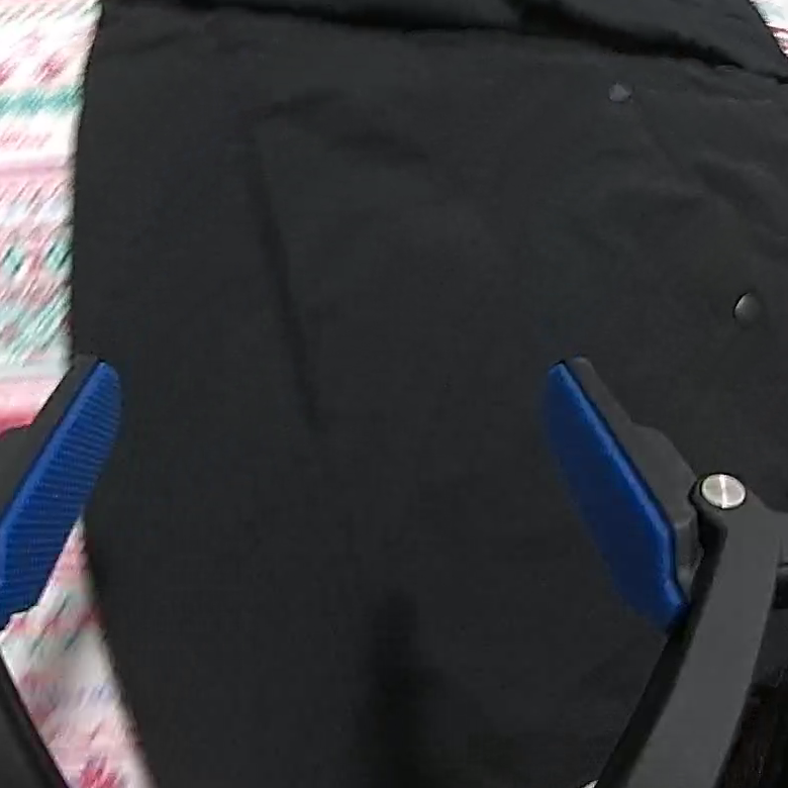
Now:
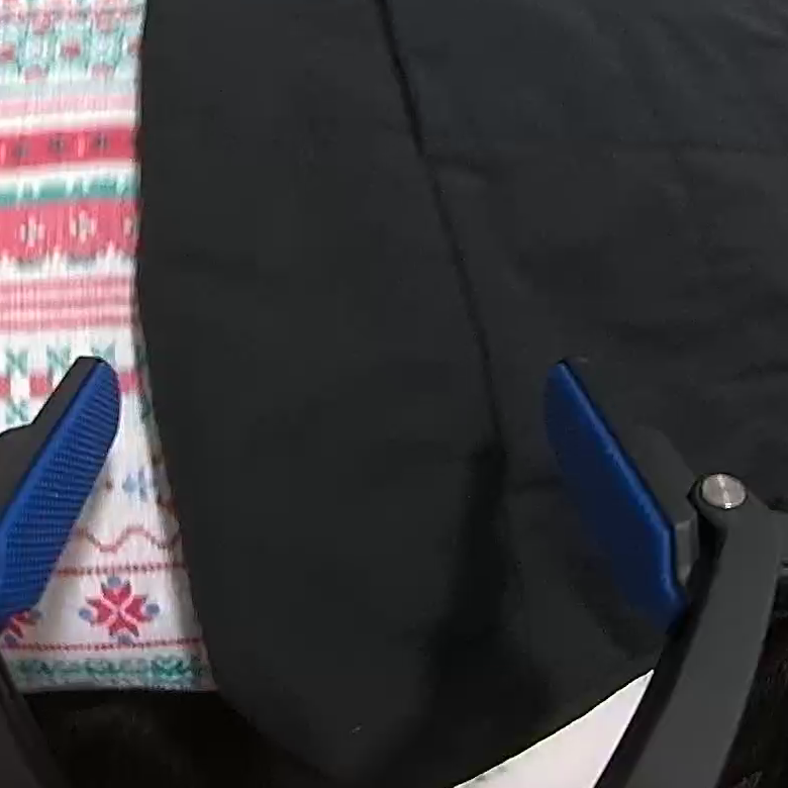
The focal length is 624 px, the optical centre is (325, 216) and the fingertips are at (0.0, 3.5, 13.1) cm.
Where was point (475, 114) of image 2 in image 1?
[366, 368]
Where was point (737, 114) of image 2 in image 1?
[637, 301]
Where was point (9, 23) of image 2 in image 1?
out of view
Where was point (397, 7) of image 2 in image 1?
[293, 266]
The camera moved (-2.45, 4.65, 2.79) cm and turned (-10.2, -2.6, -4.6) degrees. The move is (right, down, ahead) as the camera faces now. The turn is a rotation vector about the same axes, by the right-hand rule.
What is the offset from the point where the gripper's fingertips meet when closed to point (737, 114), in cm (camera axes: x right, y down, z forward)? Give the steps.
Match in image 1: (637, 301)
Lens distortion: too large to triangulate
Depth: about 21.5 cm
Right of the camera: about 17.1 cm
Down from the camera: about -4.2 cm
Offset = (right, down, depth) - fingertips = (17.1, -4.2, 21.5) - (0.0, 3.5, 13.1) = (17.1, -7.7, 8.4) cm
If I closed now, would that point be between the fingertips? no
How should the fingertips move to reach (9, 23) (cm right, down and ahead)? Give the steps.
Match in image 1: out of view, so can't triangulate
Depth: about 17.3 cm
Right of the camera: about -10.0 cm
Down from the camera: about -6.1 cm
Offset = (right, down, depth) - fingertips = (-10.0, -6.1, 17.3) - (0.0, 3.5, 13.1) = (-10.0, -9.6, 4.2) cm
If I closed now, would that point be between the fingertips? no
